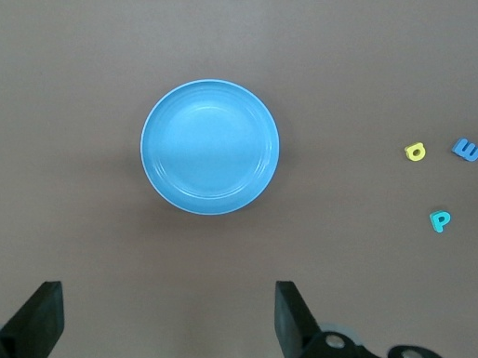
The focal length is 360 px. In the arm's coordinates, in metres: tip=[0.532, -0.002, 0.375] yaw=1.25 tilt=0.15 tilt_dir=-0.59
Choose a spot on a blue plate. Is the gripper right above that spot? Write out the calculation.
Blue plate: pixel (209, 143)
Spot straight below the gripper: (195, 136)
Gap right in the image: about 0.021 m
Gap up in the image: about -0.011 m
Image right, in the arm's axes = (cos(yaw), sin(yaw)) = (cos(1.25), sin(1.25)) = (0.315, 0.949)
Image up, in the arm's axes = (-sin(yaw), cos(yaw)) = (-0.949, 0.315)
Move = gap right * image right + gap up * image up = 0.021 * (0.315, 0.949) + (-0.011) * (-0.949, 0.315) = (0.017, 0.016) m
Target = tip + move = (0.532, -0.002) + (0.017, 0.016) = (0.549, 0.014) m
Length of the move = sqrt(0.017^2 + 0.016^2) = 0.023 m
Lined up (within 0.02 m)? 0.023 >= 0.02, so no
